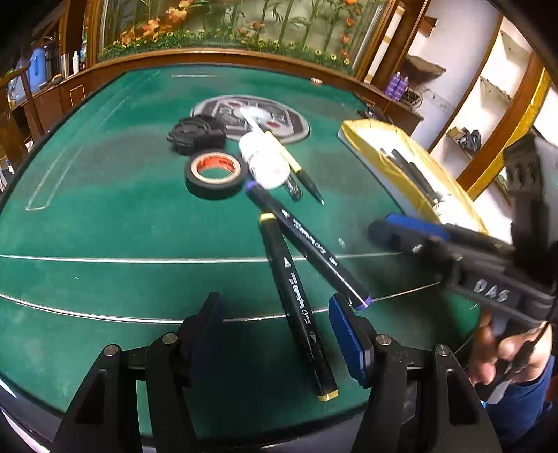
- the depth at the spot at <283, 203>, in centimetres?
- The camera is 20 centimetres from the spot at <283, 203>.
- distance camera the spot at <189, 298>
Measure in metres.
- I'd say 0.13 metres.
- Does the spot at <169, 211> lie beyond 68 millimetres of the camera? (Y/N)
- Y
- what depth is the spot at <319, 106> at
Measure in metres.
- 0.41 metres.
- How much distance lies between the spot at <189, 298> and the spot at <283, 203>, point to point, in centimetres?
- Close to 12 centimetres.
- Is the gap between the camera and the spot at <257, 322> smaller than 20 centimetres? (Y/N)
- Y
